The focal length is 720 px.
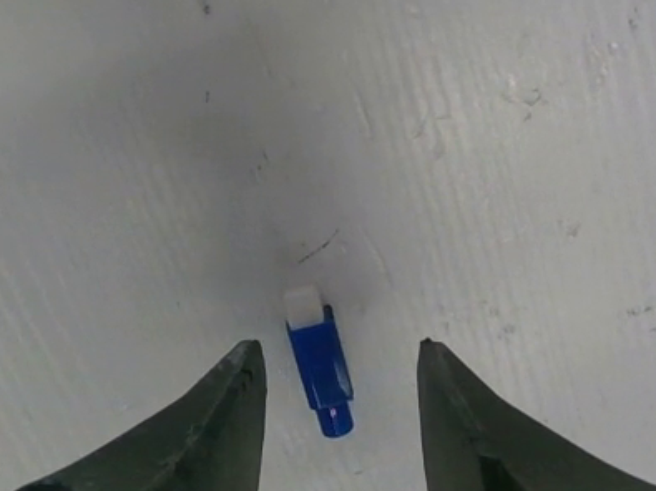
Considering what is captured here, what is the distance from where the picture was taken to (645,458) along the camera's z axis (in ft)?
0.675

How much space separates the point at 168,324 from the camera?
188 mm

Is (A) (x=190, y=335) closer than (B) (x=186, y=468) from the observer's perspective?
No

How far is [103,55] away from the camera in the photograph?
0.170 m

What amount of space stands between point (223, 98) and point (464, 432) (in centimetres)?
11.0

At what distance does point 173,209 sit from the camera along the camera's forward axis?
0.180 metres

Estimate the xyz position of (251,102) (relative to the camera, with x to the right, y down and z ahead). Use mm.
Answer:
(-18, -34, 175)

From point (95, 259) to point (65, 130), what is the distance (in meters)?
0.032

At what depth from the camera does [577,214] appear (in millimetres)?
186

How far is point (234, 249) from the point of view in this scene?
18.3 centimetres

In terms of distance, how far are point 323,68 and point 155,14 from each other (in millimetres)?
41

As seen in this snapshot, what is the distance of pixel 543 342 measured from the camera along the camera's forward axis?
19.5cm

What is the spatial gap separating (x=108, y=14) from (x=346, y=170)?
66mm

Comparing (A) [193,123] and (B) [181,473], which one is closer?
(B) [181,473]

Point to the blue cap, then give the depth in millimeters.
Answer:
(318, 362), 184 millimeters

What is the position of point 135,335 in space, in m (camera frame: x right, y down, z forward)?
(-0.050, 0.024, 0.188)

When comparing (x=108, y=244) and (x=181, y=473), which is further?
(x=108, y=244)

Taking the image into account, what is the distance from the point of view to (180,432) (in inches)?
3.71
